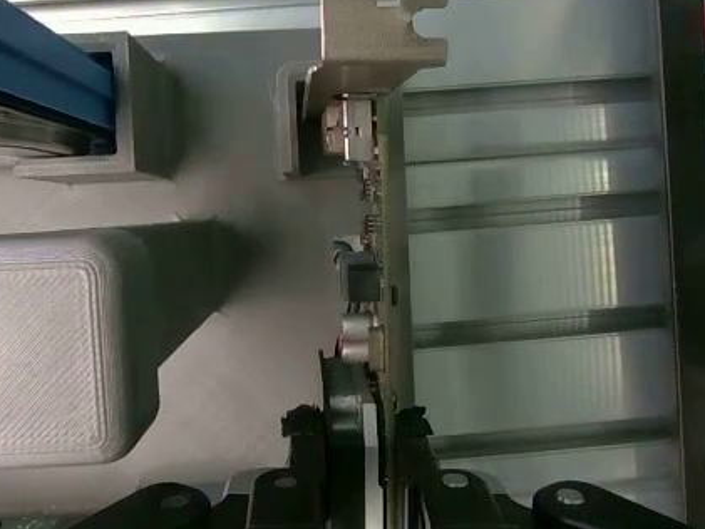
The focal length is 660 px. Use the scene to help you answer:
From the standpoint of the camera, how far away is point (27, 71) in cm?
12.4

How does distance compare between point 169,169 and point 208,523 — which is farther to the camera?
point 169,169

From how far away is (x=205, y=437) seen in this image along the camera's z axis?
0.733ft

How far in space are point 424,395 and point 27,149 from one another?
0.148m

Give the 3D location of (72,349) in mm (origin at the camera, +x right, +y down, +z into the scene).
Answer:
(-33, 10, 77)

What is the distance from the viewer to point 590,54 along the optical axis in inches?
8.70

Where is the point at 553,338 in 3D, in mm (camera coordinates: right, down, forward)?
(69, 26, 230)

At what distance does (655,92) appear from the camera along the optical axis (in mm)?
214

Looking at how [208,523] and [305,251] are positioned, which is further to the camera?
[305,251]

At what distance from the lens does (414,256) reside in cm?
22.7

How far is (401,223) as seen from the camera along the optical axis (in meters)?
0.219

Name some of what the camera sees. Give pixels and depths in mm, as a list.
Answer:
- grey printed block (19, 347): 77 mm
- gpu (370, 273): 147 mm

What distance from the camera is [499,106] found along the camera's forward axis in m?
0.223

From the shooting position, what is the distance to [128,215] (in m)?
0.216

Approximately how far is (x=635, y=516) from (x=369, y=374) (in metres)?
0.068

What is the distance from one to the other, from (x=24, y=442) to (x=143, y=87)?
0.129 meters

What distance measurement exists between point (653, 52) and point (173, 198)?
0.537ft

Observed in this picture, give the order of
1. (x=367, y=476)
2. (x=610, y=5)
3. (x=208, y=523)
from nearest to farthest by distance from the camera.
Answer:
(x=208, y=523), (x=367, y=476), (x=610, y=5)
